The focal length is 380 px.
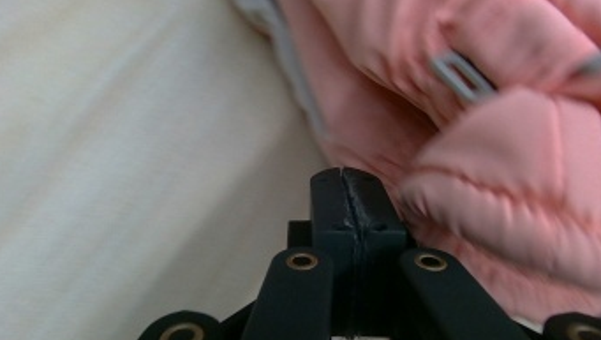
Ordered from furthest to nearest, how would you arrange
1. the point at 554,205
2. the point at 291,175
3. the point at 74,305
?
the point at 291,175, the point at 74,305, the point at 554,205

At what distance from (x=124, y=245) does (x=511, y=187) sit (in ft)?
0.401

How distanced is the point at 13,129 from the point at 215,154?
0.072 meters

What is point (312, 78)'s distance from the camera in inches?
5.85

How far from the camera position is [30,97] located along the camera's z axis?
143mm

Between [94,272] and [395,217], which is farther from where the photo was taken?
[94,272]

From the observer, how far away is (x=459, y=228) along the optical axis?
3.26 inches

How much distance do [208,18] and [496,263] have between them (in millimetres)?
148

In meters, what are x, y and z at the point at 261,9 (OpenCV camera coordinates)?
(-0.016, -0.068, 0.163)

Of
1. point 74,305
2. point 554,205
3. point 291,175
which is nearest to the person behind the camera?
point 554,205

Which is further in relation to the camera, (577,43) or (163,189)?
(163,189)

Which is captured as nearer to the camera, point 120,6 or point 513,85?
point 513,85

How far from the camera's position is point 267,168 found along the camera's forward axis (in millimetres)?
153

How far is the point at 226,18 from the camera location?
17.0 centimetres

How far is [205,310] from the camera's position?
133mm

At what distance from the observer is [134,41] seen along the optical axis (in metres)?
0.158

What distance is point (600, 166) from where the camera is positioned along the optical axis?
7.5 centimetres

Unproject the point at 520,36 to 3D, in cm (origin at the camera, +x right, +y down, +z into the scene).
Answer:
(5.1, -3.1, 8.7)

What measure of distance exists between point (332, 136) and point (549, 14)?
0.261ft

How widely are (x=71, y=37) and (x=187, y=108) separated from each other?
0.176 ft

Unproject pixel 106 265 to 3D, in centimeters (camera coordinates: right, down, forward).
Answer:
(-6.7, 3.3, 13.1)

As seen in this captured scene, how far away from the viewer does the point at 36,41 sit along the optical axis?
0.150 meters

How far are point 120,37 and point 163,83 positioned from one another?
0.026 m
